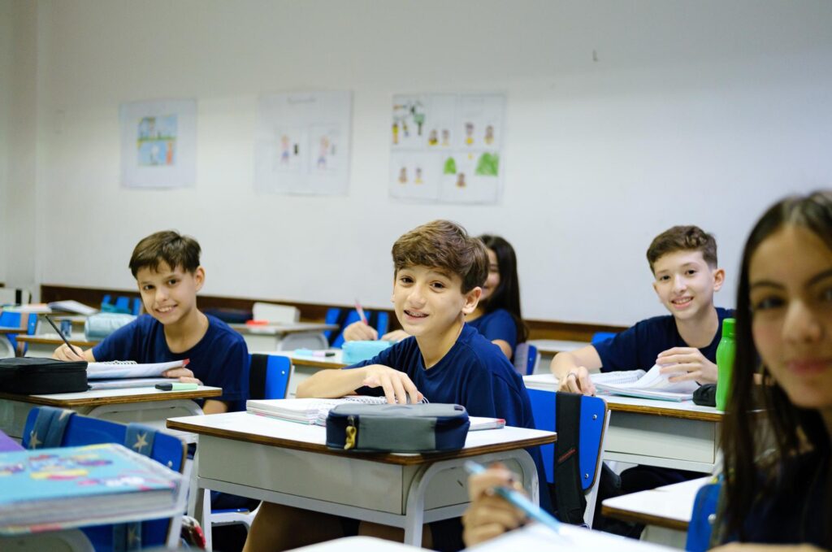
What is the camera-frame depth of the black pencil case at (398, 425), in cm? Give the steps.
Edges: (325, 427), (469, 427)
True size across the view ≈ 25.6 cm
Apparent size = 469 - 325 = 144 px
Focal length ≈ 890 px
Distance = focal length * true size / apparent size = 890 * 25.6 / 144 = 158.2 cm
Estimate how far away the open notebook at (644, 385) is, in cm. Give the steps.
Edges: (591, 375), (699, 386)
True size across the view ≈ 31.8 cm
Apparent size = sqrt((699 - 591)^2 + (386 - 375)^2) = 109 px
Distance = focal length * true size / apparent size = 890 * 31.8 / 109 = 259.7 cm
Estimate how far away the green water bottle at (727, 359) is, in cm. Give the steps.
Edges: (727, 317), (721, 412)
True size across the view ≈ 24.5 cm
Apparent size = sqrt((727 - 721)^2 + (412 - 317)^2) = 95 px
Distance = focal length * true size / apparent size = 890 * 24.5 / 95 = 229.5 cm
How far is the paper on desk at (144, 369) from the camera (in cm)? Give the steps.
Edges: (86, 369), (186, 365)
True size across the view ≈ 29.5 cm
Apparent size = sqrt((186 - 86)^2 + (369 - 365)^2) = 100 px
Distance = focal length * true size / apparent size = 890 * 29.5 / 100 = 262.6 cm
